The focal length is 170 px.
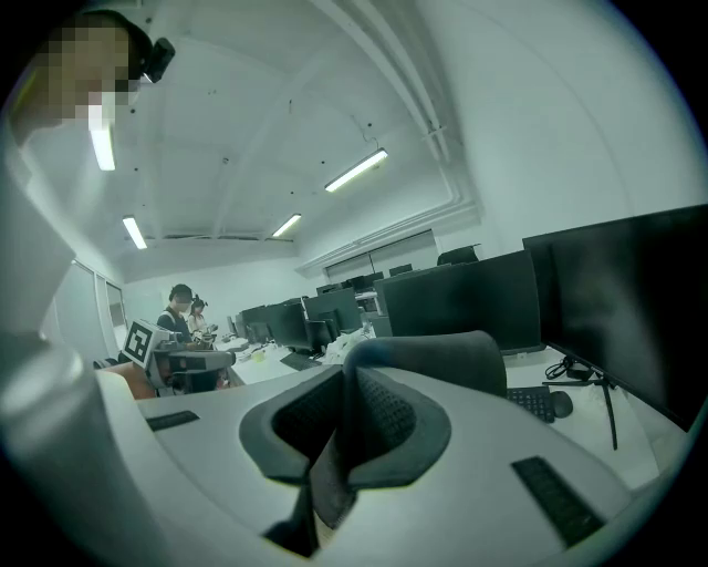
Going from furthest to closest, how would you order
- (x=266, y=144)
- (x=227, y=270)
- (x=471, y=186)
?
(x=227, y=270), (x=471, y=186), (x=266, y=144)

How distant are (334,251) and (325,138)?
2705mm

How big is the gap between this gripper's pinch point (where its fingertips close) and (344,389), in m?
0.020

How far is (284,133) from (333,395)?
2.920 meters

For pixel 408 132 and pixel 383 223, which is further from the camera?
pixel 383 223

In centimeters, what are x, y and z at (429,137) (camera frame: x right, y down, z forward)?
(105.9, -199.3, 178.5)

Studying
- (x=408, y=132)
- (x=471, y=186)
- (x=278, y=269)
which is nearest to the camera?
(x=408, y=132)

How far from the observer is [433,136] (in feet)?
5.873

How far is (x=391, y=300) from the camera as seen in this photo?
0.675 m

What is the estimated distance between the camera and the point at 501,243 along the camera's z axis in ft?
6.251

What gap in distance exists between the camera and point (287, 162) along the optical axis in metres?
2.404

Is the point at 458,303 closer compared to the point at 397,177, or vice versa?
the point at 458,303

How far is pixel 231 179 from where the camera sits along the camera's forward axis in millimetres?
2177

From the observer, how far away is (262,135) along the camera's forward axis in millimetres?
1598

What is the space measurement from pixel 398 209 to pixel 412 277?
10.148 ft

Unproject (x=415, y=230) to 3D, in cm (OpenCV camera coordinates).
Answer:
(133.0, -108.4, 340.0)

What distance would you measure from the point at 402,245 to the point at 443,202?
4.676 feet

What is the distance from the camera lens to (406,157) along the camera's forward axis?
2809 mm

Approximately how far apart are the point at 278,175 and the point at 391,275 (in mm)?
3103

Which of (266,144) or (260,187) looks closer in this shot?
(266,144)

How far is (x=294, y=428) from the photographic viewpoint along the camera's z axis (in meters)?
0.060

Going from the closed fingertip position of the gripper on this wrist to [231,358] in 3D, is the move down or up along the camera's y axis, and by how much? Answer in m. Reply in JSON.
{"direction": "down", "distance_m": 0.074}

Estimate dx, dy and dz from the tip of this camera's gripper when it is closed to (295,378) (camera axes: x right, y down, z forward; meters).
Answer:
(-0.026, 0.003, -0.020)

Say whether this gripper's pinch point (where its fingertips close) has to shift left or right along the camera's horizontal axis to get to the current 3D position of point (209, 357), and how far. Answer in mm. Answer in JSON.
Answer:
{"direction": "left", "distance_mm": 216}

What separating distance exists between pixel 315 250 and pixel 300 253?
2.760 feet

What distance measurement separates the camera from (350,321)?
127.7 cm

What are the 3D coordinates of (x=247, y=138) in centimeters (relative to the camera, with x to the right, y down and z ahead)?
(-147.2, -197.3, 166.5)
